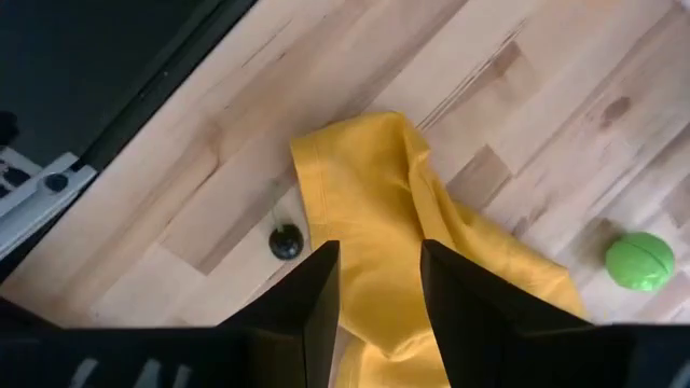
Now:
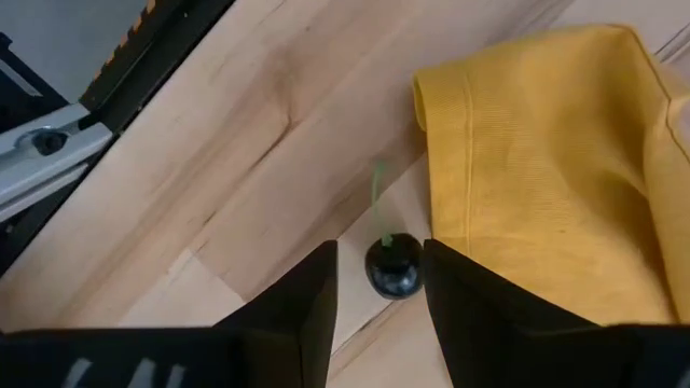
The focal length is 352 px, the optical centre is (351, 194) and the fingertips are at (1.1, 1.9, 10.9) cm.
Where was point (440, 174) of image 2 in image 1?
[307, 193]
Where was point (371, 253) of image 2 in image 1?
[272, 236]
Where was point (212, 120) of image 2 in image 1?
[167, 162]
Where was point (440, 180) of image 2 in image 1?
[308, 196]
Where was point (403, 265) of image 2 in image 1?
[289, 241]
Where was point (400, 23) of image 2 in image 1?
[282, 106]
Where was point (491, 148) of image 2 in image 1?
[333, 180]
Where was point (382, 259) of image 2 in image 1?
[277, 238]
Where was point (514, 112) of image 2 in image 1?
[345, 162]
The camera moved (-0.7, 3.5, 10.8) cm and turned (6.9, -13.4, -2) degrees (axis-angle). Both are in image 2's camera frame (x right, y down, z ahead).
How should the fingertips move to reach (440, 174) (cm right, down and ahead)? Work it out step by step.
In image 1: (307, 193)
Lens distortion: small
Without the rotation = (307, 193) rotated by (-6.9, 13.4, 2) degrees = (389, 236)
Parallax in y = 236 - 174 = 62 px
Pixels from centre = 236 - 194 = 42 px
Depth = (focal length * move down - pixels from centre * move ahead) / parallax = (352 * 3.5 - 42 * 10.8) / 62 = (1232 - 453.6) / 62 = 778.4 / 62 = 12.6 cm
Right of the camera = (x - centre x) * depth / focal length = (440 - 351) * 12.6 / 352 = 3.2 cm
Down from the camera = (y - centre y) * depth / focal length = (174 - 194) * 12.6 / 352 = -0.7 cm
Offset = (right, down, depth) - fingertips = (3.2, -0.7, 12.6) - (1.1, 1.9, 10.9) = (2.1, -2.6, 1.7) cm
Would closing now pinch that exact spot? no
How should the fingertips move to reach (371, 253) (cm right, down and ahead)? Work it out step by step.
In image 1: (272, 236)
Lens distortion: small
Without the rotation = (272, 236) rotated by (-6.9, 13.4, 2) degrees = (353, 277)
Parallax in y = 277 - 253 = 24 px
Pixels from centre = 277 - 194 = 83 px
Depth = (focal length * move down - pixels from centre * move ahead) / parallax = (352 * 3.5 - 83 * 10.8) / 24 = (1232 - 896.4) / 24 = 335.6 / 24 = 14.0 cm
Right of the camera = (x - centre x) * depth / focal length = (371 - 351) * 14.0 / 352 = 0.8 cm
Down from the camera = (y - centre y) * depth / focal length = (253 - 194) * 14.0 / 352 = 2.3 cm
Offset = (right, down, depth) - fingertips = (0.8, 2.3, 14.0) - (1.1, 1.9, 10.9) = (-0.3, 0.4, 3.1) cm
Would closing now pinch that exact spot? no
